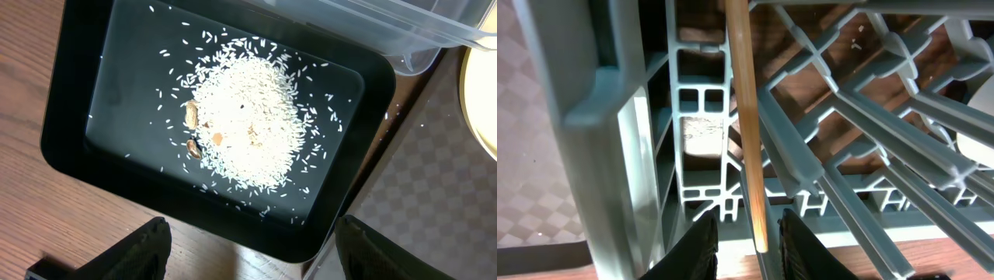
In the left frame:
> In 3D, how far are the fingertips from the shallow black rectangular tray at [73, 86]?
0.237 meters
